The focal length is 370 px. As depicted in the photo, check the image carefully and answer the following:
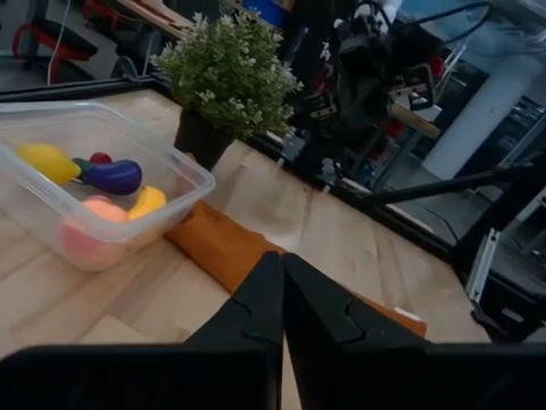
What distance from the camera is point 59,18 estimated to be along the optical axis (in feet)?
9.94

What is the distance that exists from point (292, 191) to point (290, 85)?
21.8 centimetres

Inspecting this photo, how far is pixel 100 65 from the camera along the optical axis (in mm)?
2949

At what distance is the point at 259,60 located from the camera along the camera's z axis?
44.7 centimetres

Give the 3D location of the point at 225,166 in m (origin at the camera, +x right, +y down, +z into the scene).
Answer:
(-0.078, -0.062, 0.599)

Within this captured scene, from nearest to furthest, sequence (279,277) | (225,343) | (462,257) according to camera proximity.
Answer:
(225,343)
(279,277)
(462,257)

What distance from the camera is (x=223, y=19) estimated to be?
1.449 feet

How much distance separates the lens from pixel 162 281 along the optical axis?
319 millimetres

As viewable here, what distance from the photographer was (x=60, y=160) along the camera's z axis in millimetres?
321

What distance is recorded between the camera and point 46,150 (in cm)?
31.1

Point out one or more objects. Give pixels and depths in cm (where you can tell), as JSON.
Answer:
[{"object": "banana", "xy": [147, 199], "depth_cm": 34.6}, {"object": "clear tupperware", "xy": [76, 177]}, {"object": "red-orange round fruit", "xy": [92, 223], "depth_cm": 23.8}, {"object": "yellow lemon", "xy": [50, 162], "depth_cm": 31.1}]

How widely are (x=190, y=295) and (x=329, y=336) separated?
0.920ft

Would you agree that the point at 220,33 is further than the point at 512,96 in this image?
No

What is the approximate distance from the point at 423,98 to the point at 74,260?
18.38 inches

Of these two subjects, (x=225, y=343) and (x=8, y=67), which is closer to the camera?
(x=225, y=343)

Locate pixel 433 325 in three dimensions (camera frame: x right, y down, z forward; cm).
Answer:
(22.3, 16.7, 52.4)

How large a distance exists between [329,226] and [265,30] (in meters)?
0.32

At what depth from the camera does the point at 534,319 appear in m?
0.77
